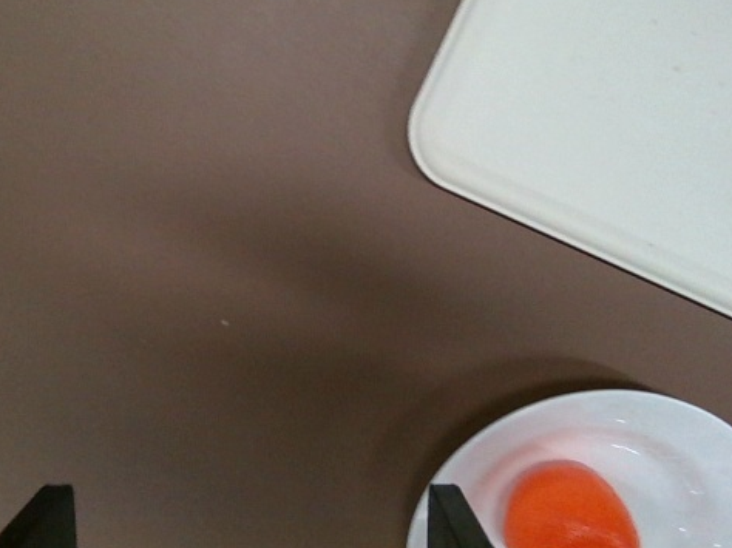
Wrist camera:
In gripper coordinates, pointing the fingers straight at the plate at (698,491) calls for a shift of 25.0 cm right and 8.4 cm down.
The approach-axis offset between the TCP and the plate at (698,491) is 17.8 cm.
